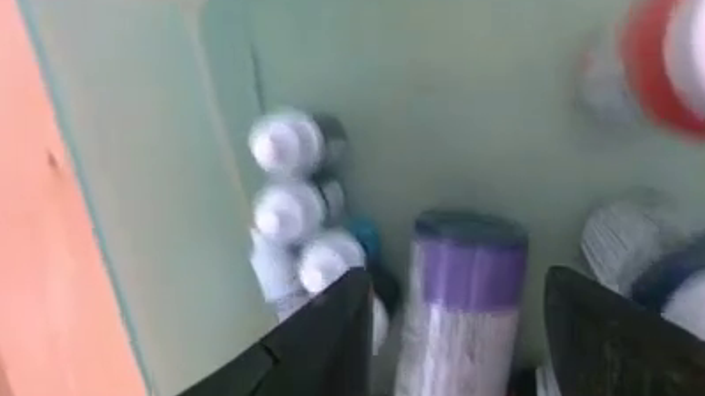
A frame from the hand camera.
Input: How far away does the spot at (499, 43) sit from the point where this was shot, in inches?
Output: About 7.0 in from the camera.
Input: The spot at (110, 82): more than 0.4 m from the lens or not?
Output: nope
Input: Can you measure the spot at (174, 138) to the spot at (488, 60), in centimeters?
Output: 11.2 cm
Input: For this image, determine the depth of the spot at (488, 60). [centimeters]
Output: Its depth is about 18.0 cm.
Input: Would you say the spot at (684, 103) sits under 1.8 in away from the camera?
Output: nope
